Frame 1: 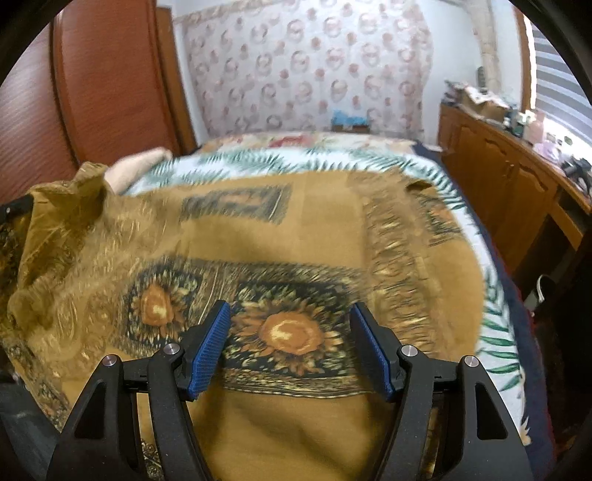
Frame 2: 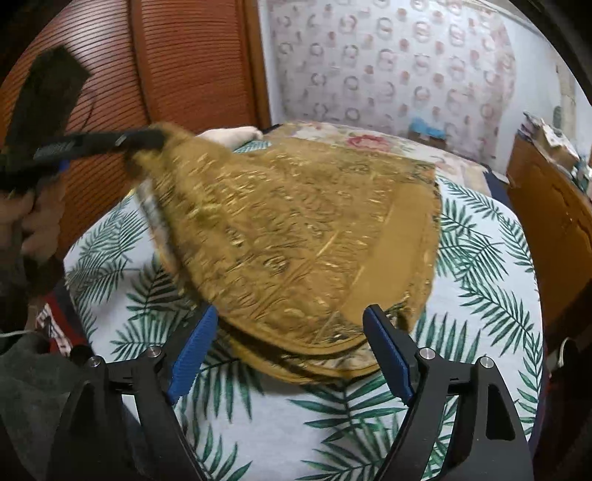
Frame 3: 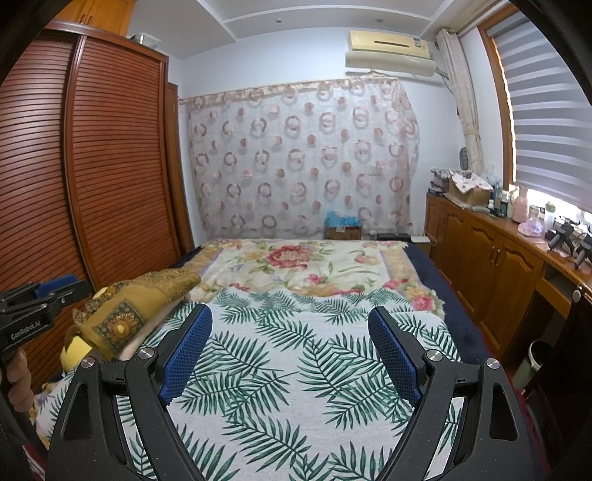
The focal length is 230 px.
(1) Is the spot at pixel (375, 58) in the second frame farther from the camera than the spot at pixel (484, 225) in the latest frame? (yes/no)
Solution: yes
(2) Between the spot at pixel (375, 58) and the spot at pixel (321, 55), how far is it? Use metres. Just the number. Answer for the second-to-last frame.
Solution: 0.50
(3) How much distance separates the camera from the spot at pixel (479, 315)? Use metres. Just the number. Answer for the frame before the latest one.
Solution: 0.15
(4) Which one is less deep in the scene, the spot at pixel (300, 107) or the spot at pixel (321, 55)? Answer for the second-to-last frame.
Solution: spot at pixel (321, 55)
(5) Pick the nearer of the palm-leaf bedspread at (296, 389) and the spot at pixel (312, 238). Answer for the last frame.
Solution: palm-leaf bedspread at (296, 389)
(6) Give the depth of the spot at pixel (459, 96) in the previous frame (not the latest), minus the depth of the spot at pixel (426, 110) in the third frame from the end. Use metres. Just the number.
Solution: -0.35
